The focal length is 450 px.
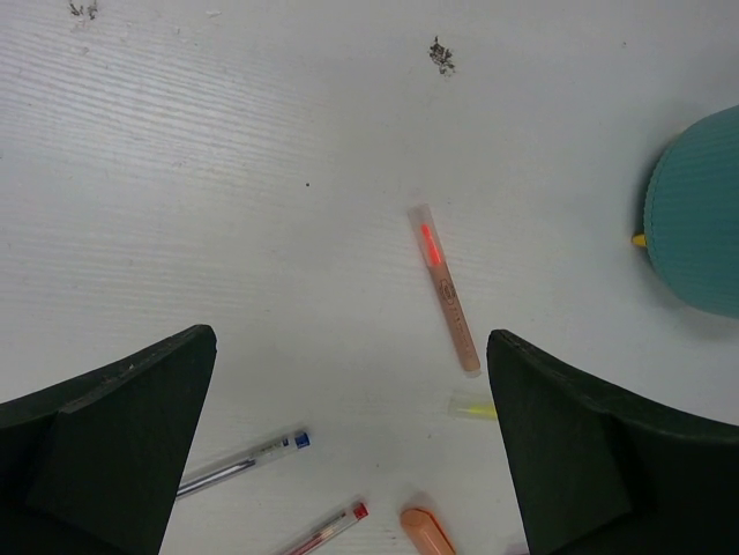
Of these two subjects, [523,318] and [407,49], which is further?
[523,318]

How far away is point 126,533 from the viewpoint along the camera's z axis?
97mm

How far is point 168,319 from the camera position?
252mm

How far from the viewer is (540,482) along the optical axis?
0.104 m

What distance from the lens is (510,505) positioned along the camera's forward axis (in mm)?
322

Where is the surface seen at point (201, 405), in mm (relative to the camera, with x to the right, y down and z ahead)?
(-51, 38, 141)

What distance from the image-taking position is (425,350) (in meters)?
0.294

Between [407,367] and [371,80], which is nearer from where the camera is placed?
[371,80]

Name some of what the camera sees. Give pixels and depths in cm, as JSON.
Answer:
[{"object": "thin orange-red pen", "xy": [445, 289], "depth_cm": 28.9}, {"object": "red pen", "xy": [329, 531], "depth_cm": 28.8}, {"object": "orange highlighter", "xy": [425, 532], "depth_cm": 29.1}, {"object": "blue pen", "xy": [243, 460], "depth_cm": 27.0}]

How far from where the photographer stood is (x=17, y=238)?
9.07 inches

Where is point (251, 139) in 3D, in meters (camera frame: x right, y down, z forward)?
(-0.064, -0.082, 0.255)

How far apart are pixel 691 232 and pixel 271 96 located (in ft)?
0.871

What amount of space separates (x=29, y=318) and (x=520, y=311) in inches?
11.52

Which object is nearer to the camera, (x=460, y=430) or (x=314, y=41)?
(x=314, y=41)

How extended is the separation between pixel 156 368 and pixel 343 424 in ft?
0.628

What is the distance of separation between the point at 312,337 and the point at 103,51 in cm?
19.0

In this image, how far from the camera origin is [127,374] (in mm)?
100

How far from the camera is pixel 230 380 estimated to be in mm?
264
